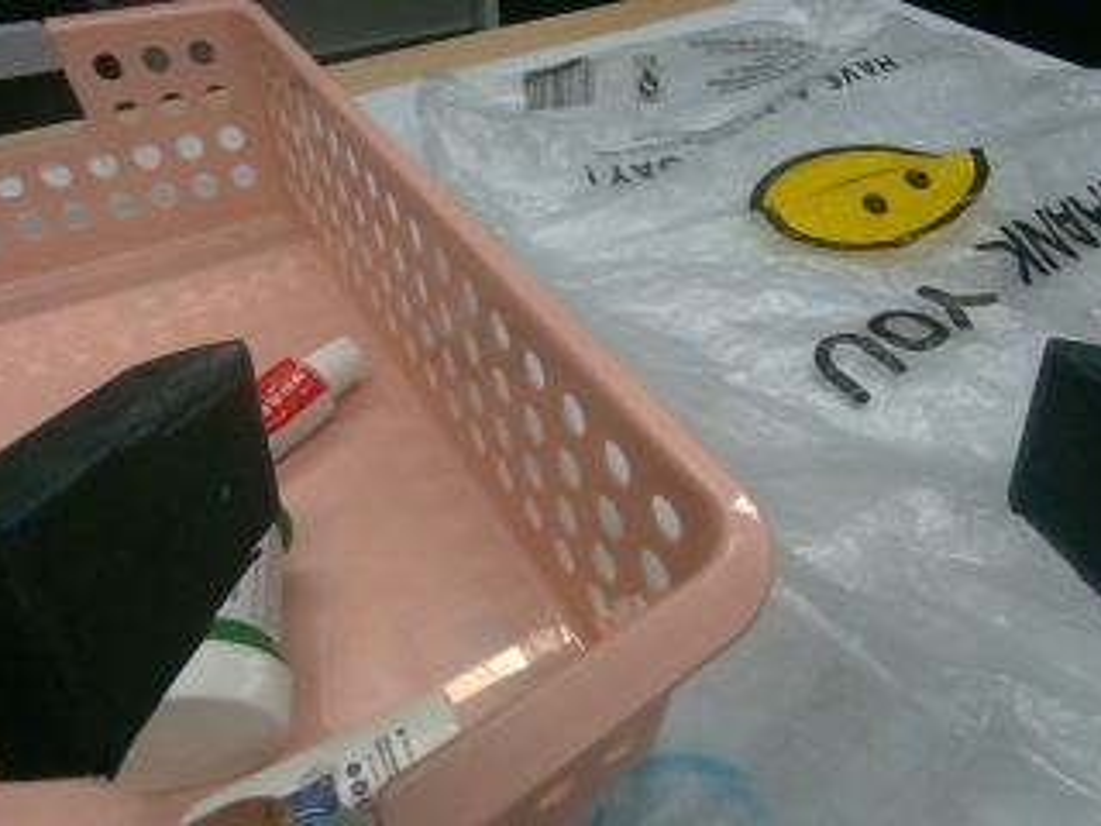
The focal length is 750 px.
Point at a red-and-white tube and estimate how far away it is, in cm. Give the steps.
Position in the image: (304, 383)
Edge pixels: (282, 358), (327, 419)
Size in pixels = sqrt((327 - 282)**2 + (419 - 358)**2) = 76 px
Physical size ~ 2.2 cm
Distance from the camera = focal length * physical size / size in pixels = 750 * 2.2 / 76 = 21.7 cm
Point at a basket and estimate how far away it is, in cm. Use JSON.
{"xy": [531, 559], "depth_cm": 19.9}
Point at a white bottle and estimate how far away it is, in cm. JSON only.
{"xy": [218, 731], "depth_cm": 14.6}
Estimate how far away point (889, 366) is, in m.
0.26
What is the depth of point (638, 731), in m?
0.15
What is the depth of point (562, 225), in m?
0.31
